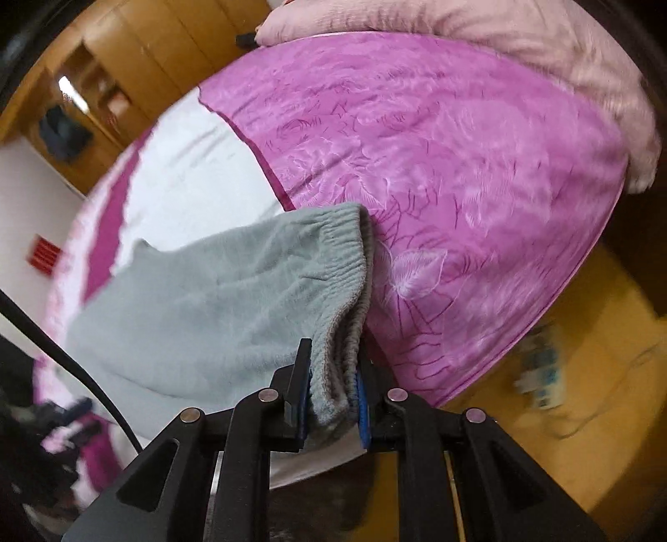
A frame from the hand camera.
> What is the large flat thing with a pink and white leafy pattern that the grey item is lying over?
A bed
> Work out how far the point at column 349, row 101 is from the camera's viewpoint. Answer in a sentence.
The scene depth at the point at column 349, row 101 is 0.260 m.
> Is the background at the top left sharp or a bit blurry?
A bit blurry
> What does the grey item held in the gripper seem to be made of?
Soft fabric
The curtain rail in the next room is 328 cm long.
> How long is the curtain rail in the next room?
The curtain rail in the next room is 328 cm long.
